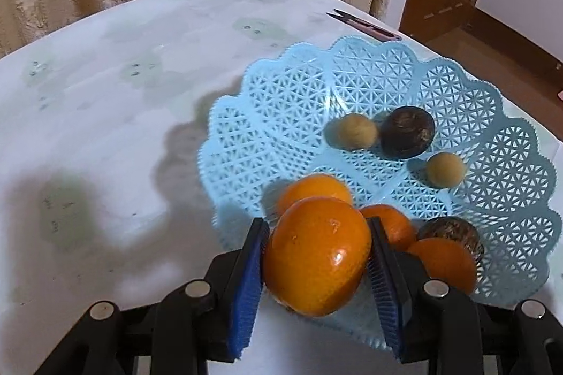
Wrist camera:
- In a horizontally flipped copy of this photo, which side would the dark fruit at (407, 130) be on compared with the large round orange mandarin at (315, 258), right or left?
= left
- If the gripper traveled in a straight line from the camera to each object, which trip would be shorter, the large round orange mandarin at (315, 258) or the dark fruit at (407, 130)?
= the large round orange mandarin
